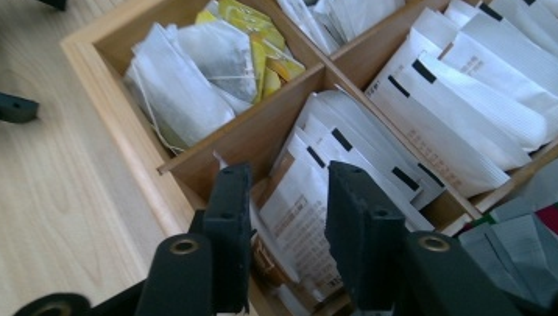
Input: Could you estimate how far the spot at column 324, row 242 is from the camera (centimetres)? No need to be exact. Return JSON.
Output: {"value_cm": 13}
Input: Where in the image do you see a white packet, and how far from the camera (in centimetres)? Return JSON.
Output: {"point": [298, 212], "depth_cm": 13}
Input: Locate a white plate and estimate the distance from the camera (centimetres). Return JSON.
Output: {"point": null, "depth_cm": null}
